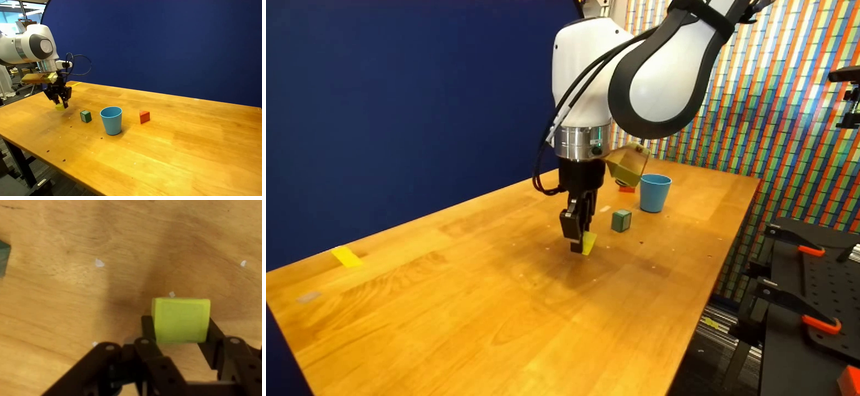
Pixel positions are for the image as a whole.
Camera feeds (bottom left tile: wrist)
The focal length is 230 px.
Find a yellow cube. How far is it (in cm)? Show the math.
Location: (181, 320)
Opposite edges: (152, 320), (209, 320)
Size in pixels = 209 - 152 = 57 px
True size ≈ 3.7 cm
Distance from the camera = focal length · true size / size in pixels = 230 · 3.7 / 57 = 14.9 cm
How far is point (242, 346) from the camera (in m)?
0.122
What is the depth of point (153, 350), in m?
0.117
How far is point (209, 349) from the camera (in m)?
0.148
